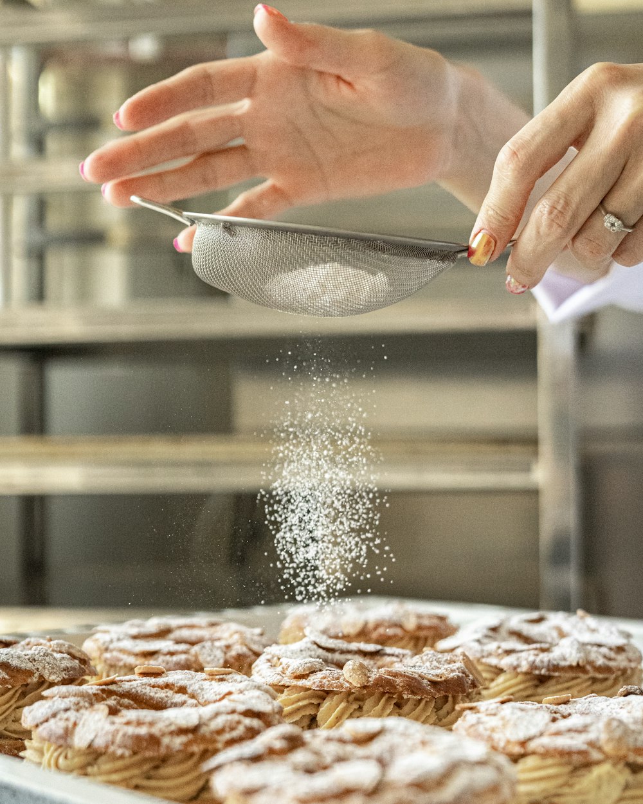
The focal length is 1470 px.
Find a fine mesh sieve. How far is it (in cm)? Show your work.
Location: (310, 263)
Edges: (132, 198), (447, 267)
Apparent span = √((447 − 132)² + (267 − 198)²) = 322 px
Physical span ≈ 14.7 cm
Distance from the camera = focal length × physical span / apparent span = 1470 × 14.7 / 322 = 67.1 cm
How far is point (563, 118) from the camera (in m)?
0.594
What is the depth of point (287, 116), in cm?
76.3
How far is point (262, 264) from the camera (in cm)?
67.4
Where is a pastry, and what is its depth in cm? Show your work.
Location: (363, 682)
Edges: (253, 676), (478, 689)
Apparent span = √((478 − 253)² + (689 − 676)²) = 225 px
Physical span ≈ 9.4 cm
Distance from the camera = focal length × physical span / apparent span = 1470 × 9.4 / 225 = 61.4 cm
